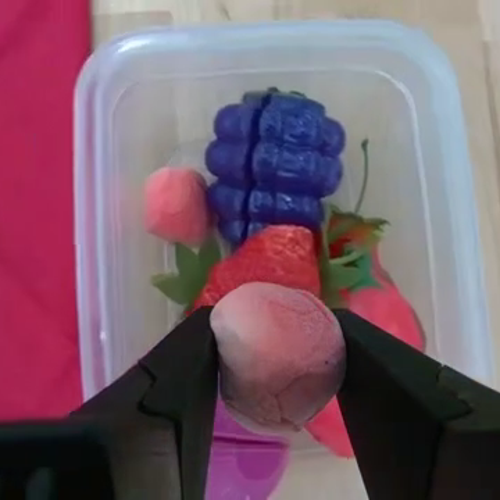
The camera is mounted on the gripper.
(1) To bring the small pink fruit seen at (177, 204) to the pinkish-red toy ball, is the motion to the right or to the left in the image?
Solution: right
(2) Answer farther or closer: relative to the camera, which way must the pinkish-red toy ball move to reach the small pink fruit seen at (177, 204)?
Solution: farther
(3) Robot gripper fingers open to 10 millimetres: is the small pink fruit seen at (177, 204) too wide to fit between them? (yes/no)
Solution: Yes
(4) From the small pink fruit seen at (177, 204), is the pinkish-red toy ball down or up in the frame?
Solution: down
